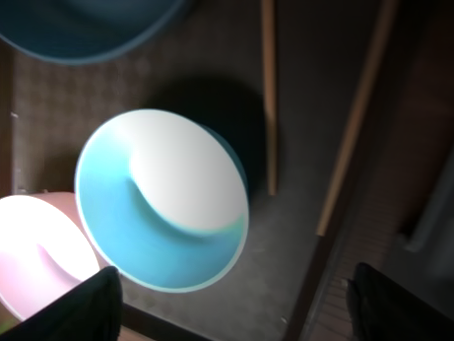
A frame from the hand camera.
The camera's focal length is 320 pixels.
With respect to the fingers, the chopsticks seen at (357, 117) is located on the right.
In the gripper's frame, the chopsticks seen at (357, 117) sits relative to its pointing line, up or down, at 23 millimetres up.
